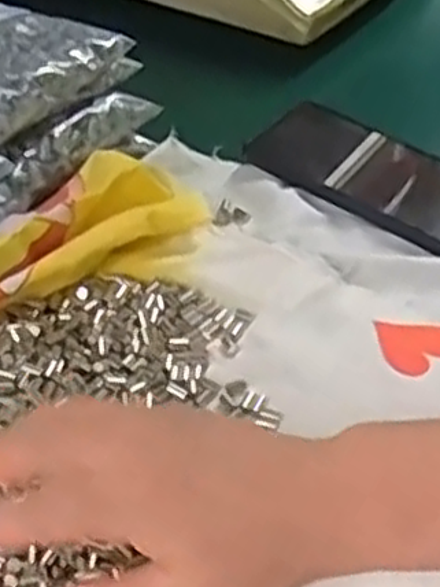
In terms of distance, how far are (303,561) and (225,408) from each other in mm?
156

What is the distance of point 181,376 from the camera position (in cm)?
47.6

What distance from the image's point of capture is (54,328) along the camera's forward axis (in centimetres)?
48.9

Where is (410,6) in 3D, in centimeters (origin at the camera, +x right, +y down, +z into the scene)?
(18.4, -27.7, 90.2)

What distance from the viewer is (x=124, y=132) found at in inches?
23.44

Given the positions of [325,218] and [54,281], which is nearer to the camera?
[54,281]

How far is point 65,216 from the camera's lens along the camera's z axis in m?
0.520

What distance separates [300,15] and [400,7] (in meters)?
0.234

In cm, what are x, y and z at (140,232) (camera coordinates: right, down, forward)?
(-4.6, -3.5, 53.2)

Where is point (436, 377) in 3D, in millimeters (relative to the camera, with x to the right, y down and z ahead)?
(113, 44, 477)

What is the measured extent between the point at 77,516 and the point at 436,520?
123 millimetres

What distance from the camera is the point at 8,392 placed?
44.7 centimetres

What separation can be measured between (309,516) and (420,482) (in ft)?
0.134

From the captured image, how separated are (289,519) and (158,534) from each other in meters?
0.045

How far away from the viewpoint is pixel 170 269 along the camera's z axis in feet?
1.787

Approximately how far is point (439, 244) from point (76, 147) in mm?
227

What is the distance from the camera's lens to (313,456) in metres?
0.333

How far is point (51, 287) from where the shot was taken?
521 millimetres

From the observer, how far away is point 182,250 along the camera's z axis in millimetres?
555
